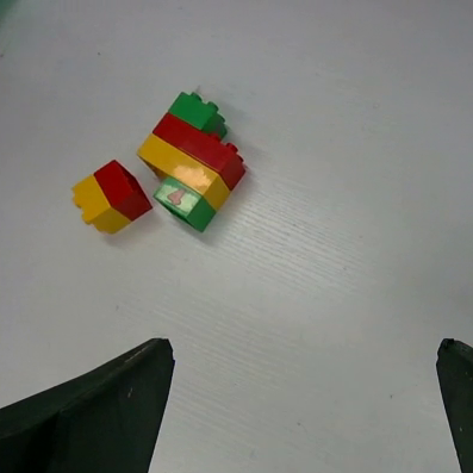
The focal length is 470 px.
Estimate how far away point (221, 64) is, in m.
0.375
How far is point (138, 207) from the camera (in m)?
0.346
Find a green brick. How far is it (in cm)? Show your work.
Position in the image: (175, 195)
Opposite edges: (160, 185), (209, 221)
Span in the image = √((209 - 160)² + (221 - 185)²) = 61 px
Actual span ≈ 4.1 cm
Depth = focal length × actual span / span in the image = 470 × 4.1 / 61 = 31.6 cm
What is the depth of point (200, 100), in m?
0.341
